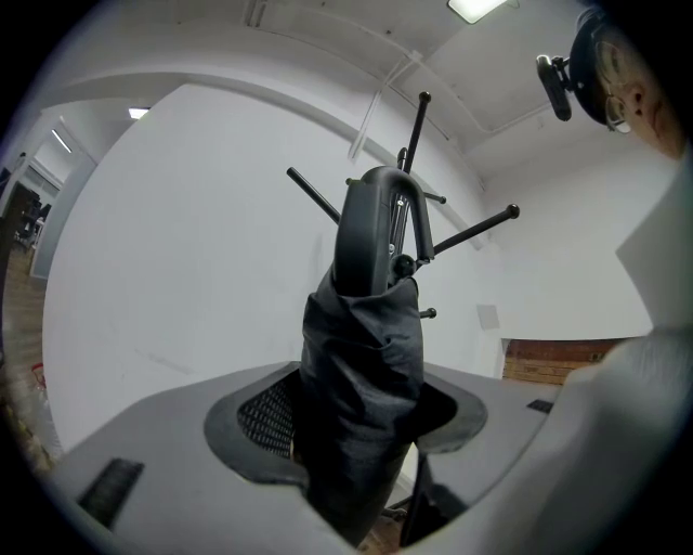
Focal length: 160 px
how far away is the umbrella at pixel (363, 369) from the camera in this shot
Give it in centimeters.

The umbrella at pixel (363, 369) sits about 7.1 cm away.

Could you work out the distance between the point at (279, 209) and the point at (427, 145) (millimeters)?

Roughly 1249 mm.

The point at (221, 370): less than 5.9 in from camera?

no

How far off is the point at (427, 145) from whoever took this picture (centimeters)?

Roughly 98.1 cm.

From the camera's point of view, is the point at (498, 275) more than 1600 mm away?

no

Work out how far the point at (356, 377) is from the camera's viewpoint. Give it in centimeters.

That's 7.1 cm.

